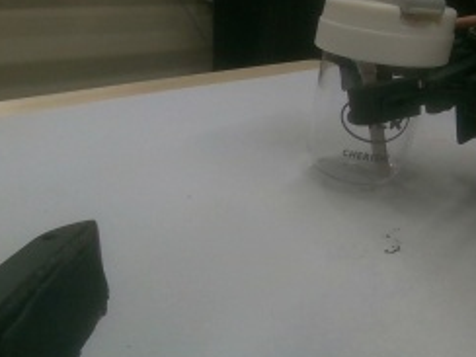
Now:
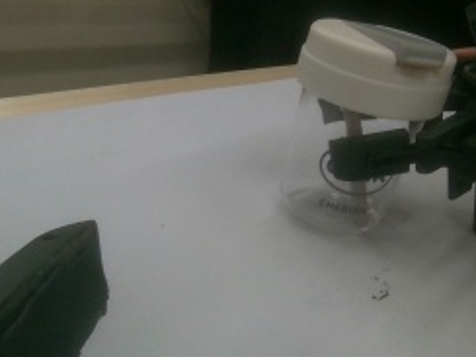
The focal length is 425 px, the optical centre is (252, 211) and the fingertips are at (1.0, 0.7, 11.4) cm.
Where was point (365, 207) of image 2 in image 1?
[385, 155]
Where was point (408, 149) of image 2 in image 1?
[418, 91]
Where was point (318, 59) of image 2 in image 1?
[334, 22]
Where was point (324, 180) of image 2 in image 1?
[346, 131]
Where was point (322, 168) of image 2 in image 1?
[344, 121]
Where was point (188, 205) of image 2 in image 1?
[211, 178]
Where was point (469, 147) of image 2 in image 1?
[472, 82]
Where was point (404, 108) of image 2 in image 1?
[412, 55]
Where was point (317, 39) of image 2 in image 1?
[332, 6]
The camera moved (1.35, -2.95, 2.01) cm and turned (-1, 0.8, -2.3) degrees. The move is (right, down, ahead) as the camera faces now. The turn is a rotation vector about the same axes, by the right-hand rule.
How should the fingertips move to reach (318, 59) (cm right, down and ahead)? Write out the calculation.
Same point in image 1: (334, 22)
Lens distortion: small
Corrected for the turn = (334, 22) rotated by (1, -0.8, 2.3) degrees = (336, 17)
Shift in y = 17 - 59 = -42 px
Pixels from centre = 17 - 211 = -194 px
Depth = (focal length * move down - pixels from centre * move ahead) / shift = (425 * (-2.95) - (-194) * 2.01) / (-42) = (-1253.75 - (-389.94)) / (-42) = -863.81 / (-42) = 20.6 cm
Right of the camera = (x - centre x) * depth / focal length = (318 - 252) * 20.6 / 425 = 3.2 cm
Down from the camera = (y - centre y) * depth / focal length = (59 - 211) * 20.6 / 425 = -7.4 cm
From the fingertips = (right, down, depth) - fingertips = (3.2, -7.4, 20.6) - (1.0, 0.7, 11.4) = (2.2, -8.1, 9.2) cm
Is that point where the fingertips would close? no
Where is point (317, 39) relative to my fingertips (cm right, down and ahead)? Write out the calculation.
Same point in image 1: (332, 6)
Lens distortion: small
Corrected for the turn = (332, 6) rotated by (1, -0.8, 2.3) degrees = (335, 1)
Shift in y = 1 - 39 = -38 px
Pixels from centre = 1 - 211 = -210 px
Depth = (focal length * move down - pixels from centre * move ahead) / shift = (425 * (-2.95) - (-210) * 2.01) / (-38) = (-1253.75 - (-422.1)) / (-38) = -831.65 / (-38) = 21.9 cm
Right of the camera = (x - centre x) * depth / focal length = (317 - 252) * 21.9 / 425 = 3.3 cm
Down from the camera = (y - centre y) * depth / focal length = (39 - 211) * 21.9 / 425 = -8.9 cm
From the fingertips = (right, down, depth) - fingertips = (3.3, -8.9, 21.9) - (1.0, 0.7, 11.4) = (2.3, -9.6, 10.5) cm
Is that point where the fingertips would close? no
